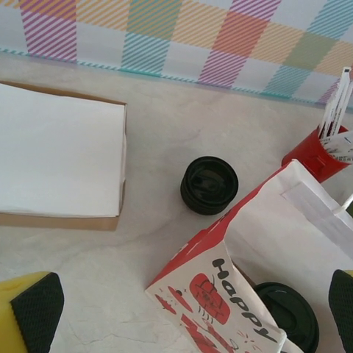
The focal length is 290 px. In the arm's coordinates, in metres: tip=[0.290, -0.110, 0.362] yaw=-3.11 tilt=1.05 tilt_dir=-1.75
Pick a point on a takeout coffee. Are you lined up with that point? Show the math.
Takeout coffee: pixel (286, 315)
Going straight down, the gripper lands at: (104, 337)
Offset right in the picture ≈ 0.180 m
Offset up in the picture ≈ 0.016 m
Picture right, in the arm's axes = (cos(yaw), sin(yaw)) = (cos(-3.11), sin(-3.11)) = (-1.000, -0.032)
Picture up, in the arm's axes = (-sin(yaw), cos(yaw)) = (0.032, -1.000)
Move = offset right × picture right + offset up × picture up = 0.180 × (-1.000, -0.032) + 0.016 × (0.032, -1.000) = (-0.179, -0.022) m
Target = tip + move = (0.290, -0.110) + (-0.179, -0.022) = (0.111, -0.132) m
Length of the move = √((-0.179)² + (-0.022)²) = 0.180 m
Lined up (within 0.02 m)? 0.180 ≥ 0.02, so no
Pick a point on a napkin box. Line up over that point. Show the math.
Napkin box: pixel (43, 158)
Going straight down, the gripper lands at: (104, 337)
Offset right in the picture ≈ -0.118 m
Offset up in the picture ≈ 0.214 m
Picture right, in the arm's axes = (cos(yaw), sin(yaw)) = (cos(-3.11), sin(-3.11)) = (-1.000, -0.032)
Picture up, in the arm's axes = (-sin(yaw), cos(yaw)) = (0.032, -1.000)
Move = offset right × picture right + offset up × picture up = -0.118 × (-1.000, -0.032) + 0.214 × (0.032, -1.000) = (0.125, -0.210) m
Target = tip + move = (0.290, -0.110) + (0.125, -0.210) = (0.415, -0.320) m
Length of the move = √(0.125² + (-0.210)²) = 0.244 m
Already lined up (within 0.02 m)? 0.244 ≥ 0.02, so no
